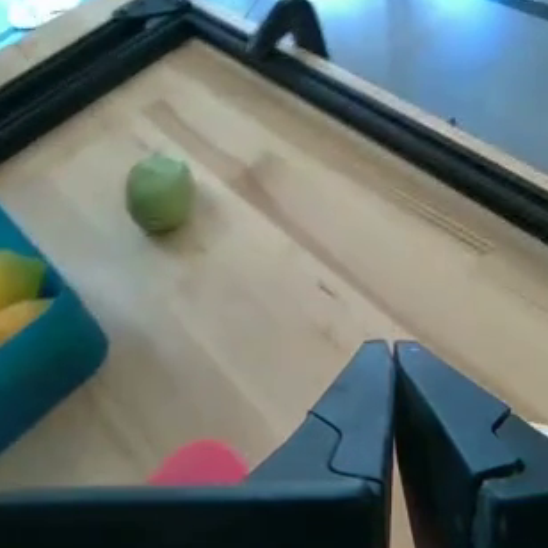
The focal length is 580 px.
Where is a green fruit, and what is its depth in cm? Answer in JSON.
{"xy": [159, 185], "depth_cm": 38.0}
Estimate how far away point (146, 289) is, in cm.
37.7
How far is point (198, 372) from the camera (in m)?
0.334
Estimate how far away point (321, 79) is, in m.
0.451
